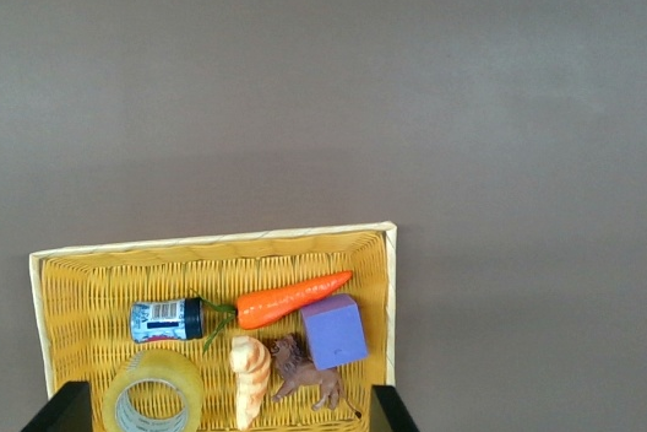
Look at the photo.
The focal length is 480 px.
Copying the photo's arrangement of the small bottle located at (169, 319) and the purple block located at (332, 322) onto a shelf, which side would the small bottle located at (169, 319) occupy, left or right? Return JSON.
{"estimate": "left"}
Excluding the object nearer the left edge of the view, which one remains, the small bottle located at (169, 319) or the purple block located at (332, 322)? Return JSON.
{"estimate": "the purple block"}
